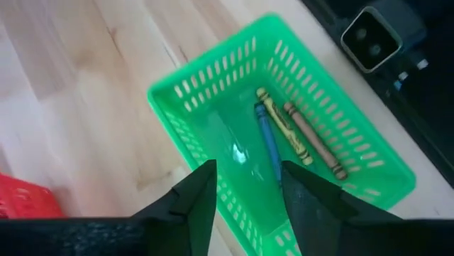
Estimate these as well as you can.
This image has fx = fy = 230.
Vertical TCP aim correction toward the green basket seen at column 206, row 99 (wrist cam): up
